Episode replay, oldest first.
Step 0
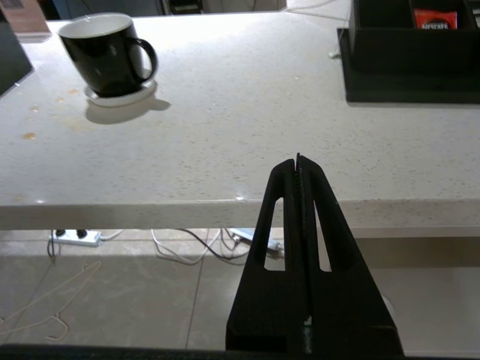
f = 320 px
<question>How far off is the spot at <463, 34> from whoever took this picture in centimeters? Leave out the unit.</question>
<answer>40.5</answer>
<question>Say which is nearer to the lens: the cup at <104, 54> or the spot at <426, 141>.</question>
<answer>spot at <426, 141></answer>
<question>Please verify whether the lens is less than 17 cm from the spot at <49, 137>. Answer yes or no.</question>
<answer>No</answer>
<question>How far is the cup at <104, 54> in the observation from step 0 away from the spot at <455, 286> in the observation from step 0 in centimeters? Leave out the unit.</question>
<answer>75.1</answer>
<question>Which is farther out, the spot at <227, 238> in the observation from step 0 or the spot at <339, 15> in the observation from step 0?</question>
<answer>spot at <227, 238> in the observation from step 0</answer>
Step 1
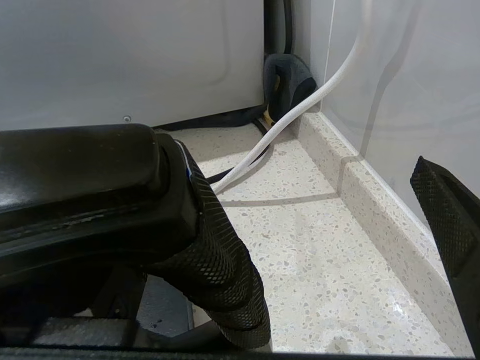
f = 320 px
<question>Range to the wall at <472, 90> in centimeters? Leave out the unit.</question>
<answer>16.4</answer>
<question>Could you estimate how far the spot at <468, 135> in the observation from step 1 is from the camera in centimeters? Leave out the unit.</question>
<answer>17.3</answer>
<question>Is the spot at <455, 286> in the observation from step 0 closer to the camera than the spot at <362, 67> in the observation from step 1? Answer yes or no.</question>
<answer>No</answer>
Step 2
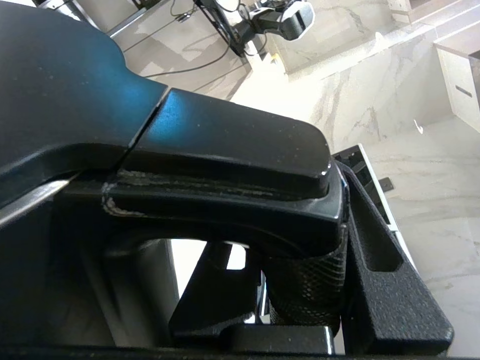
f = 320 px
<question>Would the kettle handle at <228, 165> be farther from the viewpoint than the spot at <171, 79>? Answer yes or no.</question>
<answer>No</answer>
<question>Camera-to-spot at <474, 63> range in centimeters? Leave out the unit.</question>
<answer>103.5</answer>
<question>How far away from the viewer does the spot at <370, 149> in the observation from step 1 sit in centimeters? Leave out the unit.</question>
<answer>26.8</answer>
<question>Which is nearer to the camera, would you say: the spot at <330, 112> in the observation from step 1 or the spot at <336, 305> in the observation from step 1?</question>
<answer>spot at <336, 305> in the observation from step 1</answer>
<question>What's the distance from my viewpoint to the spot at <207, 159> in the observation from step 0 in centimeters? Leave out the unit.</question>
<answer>35.9</answer>
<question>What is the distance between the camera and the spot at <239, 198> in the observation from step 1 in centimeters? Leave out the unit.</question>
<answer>31.4</answer>
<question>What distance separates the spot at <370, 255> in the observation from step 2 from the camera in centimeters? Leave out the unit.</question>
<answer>8.0</answer>
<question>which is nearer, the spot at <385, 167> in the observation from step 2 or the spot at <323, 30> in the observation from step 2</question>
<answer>spot at <385, 167> in the observation from step 2</answer>
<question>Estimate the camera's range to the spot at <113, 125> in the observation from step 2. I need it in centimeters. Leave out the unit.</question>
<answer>7.0</answer>
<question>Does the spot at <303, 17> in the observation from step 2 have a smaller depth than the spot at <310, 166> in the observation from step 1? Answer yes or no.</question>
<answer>No</answer>
